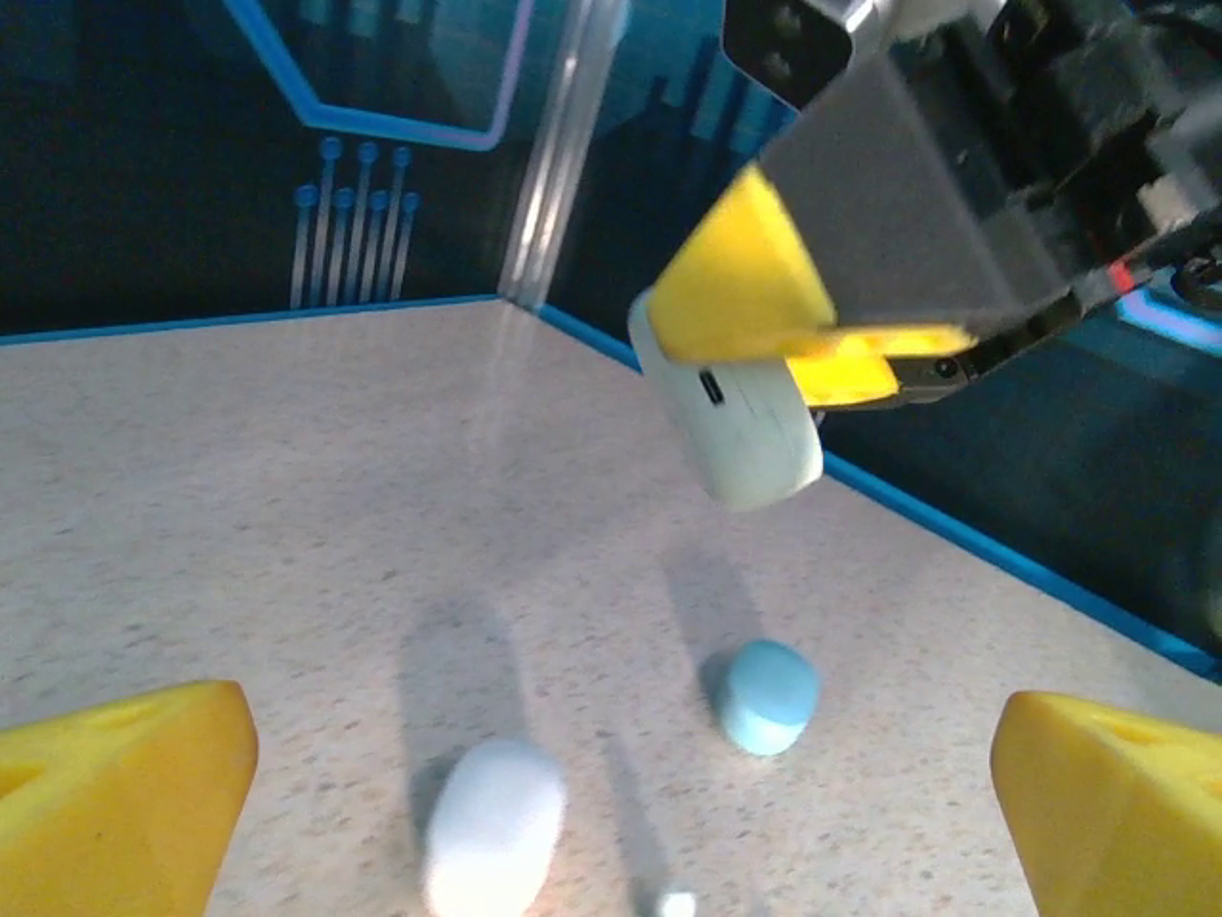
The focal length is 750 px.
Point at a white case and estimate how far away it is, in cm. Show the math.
Position in the image: (493, 822)
Edge pixels: (426, 828), (562, 828)
Apparent span = 562 - 426 = 136 px
Actual span ~ 4.4 cm
Depth = focal length * actual span / apparent span = 750 * 4.4 / 136 = 24.3 cm
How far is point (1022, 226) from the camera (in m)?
0.140
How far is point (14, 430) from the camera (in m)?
0.371
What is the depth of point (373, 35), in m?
0.572
